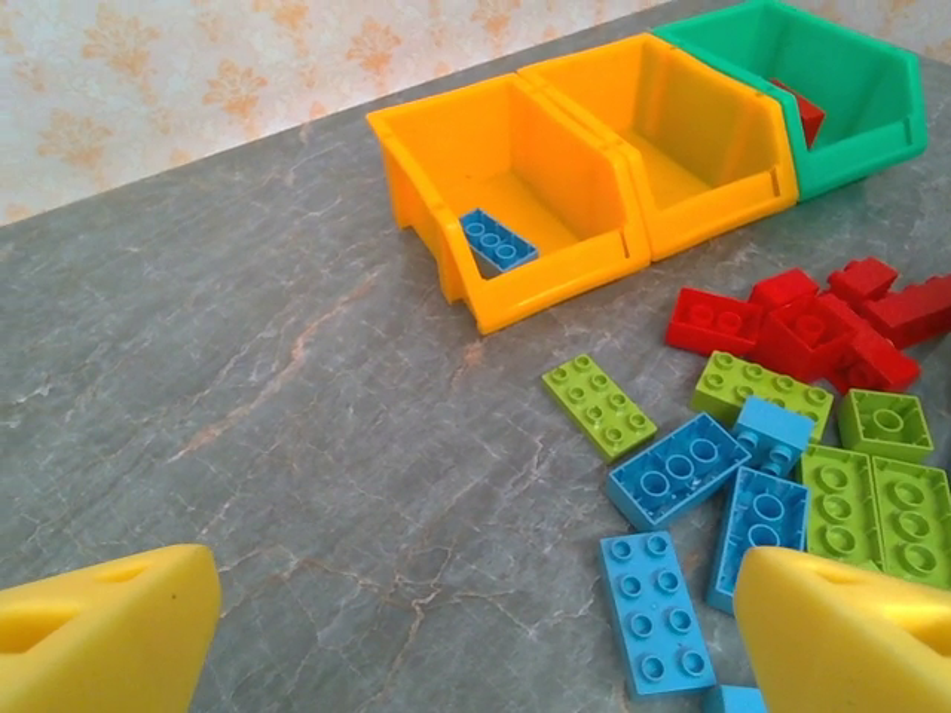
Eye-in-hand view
In the real world, the longest dimension of the lime green lego near [592, 400] is about 6cm.
Comparing how far the lime green lego near [592, 400] and the blue brick near [656, 623] are from the camera, the nearer is the blue brick.
Going straight from the blue lego near [491, 238] to the lime green lego near [592, 400] covers 14cm.
The distance between the lens and the green open-topped plastic bin is 44cm.
